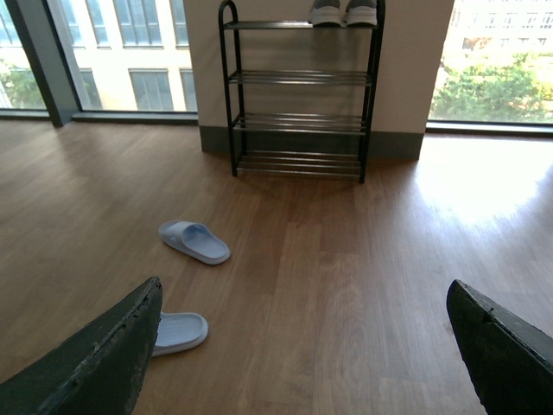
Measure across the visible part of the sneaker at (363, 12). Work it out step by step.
Actual size ≈ 9.0 cm
Edge pixels: (346, 12), (376, 12)
Size in the image = 376 − 346 = 30 px
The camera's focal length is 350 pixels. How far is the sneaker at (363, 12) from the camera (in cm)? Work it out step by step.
Depth = focal length × actual size ÷ size in the image = 350 × 9.0 ÷ 30 = 105.0 cm
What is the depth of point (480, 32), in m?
1.454
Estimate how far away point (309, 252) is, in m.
0.944
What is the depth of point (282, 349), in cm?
69.4
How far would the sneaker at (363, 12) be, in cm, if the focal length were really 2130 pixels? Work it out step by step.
Depth = focal length × actual size ÷ size in the image = 2130 × 9.0 ÷ 30 = 639.0 cm
